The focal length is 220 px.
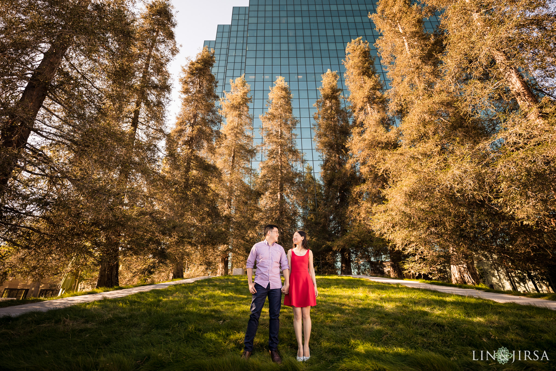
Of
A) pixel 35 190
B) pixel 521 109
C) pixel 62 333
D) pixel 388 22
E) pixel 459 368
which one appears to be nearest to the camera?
pixel 459 368

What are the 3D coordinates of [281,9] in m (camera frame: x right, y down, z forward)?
(0.53, -29.66, 37.00)

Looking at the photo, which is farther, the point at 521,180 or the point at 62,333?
the point at 521,180

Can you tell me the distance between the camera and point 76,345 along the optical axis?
2740mm

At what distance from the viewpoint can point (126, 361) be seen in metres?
2.25

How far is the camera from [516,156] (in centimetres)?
522

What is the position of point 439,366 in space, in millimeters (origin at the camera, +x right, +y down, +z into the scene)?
(1600, 1793, 2180)

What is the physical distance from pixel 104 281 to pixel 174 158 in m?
5.23

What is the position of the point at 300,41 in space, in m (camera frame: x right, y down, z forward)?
(3.33, -21.70, 33.03)

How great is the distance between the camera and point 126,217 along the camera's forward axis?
5.72 meters

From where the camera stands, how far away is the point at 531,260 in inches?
260

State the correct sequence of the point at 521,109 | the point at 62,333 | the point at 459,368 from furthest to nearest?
1. the point at 521,109
2. the point at 62,333
3. the point at 459,368

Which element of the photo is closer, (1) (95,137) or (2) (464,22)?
(1) (95,137)

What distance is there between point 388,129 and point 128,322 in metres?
16.9

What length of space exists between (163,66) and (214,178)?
631 cm

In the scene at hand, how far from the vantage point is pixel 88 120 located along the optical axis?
4.78m

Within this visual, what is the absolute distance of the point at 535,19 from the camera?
5.77 metres

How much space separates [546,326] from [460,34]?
7.88 meters

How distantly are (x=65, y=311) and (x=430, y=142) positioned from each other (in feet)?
36.1

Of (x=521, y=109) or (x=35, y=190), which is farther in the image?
(x=521, y=109)

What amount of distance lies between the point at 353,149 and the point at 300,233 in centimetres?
1297

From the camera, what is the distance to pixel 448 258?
7863 mm

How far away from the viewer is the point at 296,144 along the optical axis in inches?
1019
